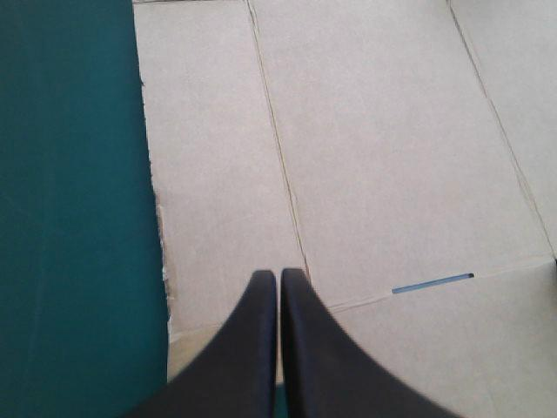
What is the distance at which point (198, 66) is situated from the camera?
351mm

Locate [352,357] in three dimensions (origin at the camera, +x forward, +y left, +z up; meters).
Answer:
(0.075, -0.013, -0.029)

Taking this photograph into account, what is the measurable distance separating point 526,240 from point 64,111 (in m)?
0.359

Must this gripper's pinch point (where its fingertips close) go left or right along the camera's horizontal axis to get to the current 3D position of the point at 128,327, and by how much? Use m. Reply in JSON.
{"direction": "left", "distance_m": 0.102}

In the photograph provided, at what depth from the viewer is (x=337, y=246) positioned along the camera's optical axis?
1.015ft

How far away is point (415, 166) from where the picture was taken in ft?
1.067

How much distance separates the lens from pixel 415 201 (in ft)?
1.043

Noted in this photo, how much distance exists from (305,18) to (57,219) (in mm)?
251

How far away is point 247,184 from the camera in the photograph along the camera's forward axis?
12.68 inches

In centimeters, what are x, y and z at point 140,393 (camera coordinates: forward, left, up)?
(28.5, 8.8, -13.5)

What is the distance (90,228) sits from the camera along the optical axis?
0.315 m

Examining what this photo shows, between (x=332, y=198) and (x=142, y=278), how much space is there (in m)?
0.148

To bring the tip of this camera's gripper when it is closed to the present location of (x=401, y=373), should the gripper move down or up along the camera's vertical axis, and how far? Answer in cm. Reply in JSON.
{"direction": "down", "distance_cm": 9.1}

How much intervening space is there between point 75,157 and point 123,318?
0.127m

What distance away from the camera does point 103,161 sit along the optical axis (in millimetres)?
330

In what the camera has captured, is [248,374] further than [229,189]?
No

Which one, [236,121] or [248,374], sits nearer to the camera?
[248,374]

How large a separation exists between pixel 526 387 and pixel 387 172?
16.8cm

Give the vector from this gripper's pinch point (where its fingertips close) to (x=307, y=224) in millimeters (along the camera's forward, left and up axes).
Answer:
(194, -22, 5)

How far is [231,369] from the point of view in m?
0.071

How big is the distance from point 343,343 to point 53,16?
38.8 cm

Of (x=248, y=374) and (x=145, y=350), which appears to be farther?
(x=145, y=350)

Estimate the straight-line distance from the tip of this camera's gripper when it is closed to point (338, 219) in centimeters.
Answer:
20.0

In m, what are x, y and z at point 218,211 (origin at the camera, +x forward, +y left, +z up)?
(0.316, 0.042, -0.017)

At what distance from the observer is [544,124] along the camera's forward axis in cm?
33.4
